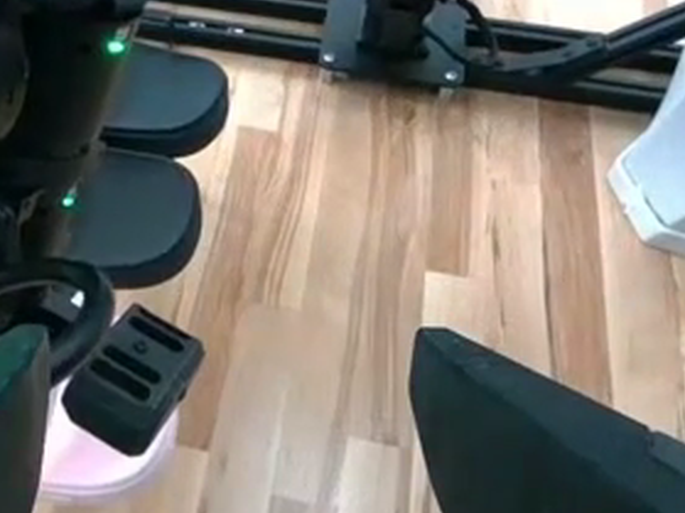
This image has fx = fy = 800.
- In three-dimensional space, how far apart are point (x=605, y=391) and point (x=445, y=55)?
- Roughly 13 inches in a straight line.
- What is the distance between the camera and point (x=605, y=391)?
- Depth: 24 inches.
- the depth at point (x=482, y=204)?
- Somewhere near 27 inches.
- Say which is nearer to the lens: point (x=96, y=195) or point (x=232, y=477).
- It looks like point (x=96, y=195) is nearer.
